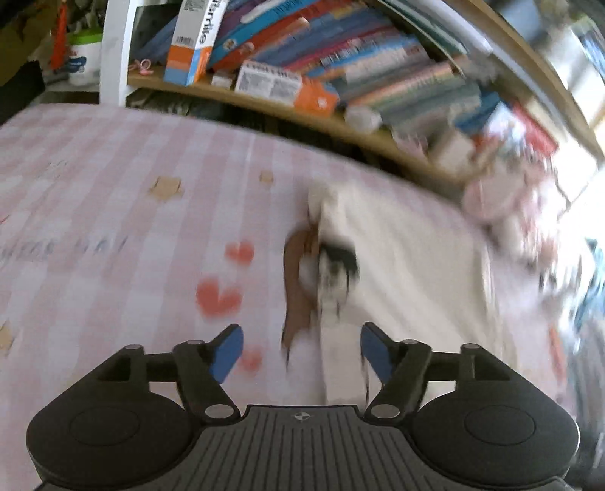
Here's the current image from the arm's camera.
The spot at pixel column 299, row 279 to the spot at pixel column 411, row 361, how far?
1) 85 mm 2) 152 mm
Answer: 2)
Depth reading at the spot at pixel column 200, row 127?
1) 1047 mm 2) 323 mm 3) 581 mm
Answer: 2)
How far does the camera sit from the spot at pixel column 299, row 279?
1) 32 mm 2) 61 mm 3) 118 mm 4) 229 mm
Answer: 4)
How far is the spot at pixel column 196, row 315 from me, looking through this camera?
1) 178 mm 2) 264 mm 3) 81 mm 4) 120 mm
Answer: 1)
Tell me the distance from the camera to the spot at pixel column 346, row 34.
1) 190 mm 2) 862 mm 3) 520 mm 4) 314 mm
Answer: 4)
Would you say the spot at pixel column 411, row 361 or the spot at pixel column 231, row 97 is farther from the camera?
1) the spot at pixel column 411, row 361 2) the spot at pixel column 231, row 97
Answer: 2)
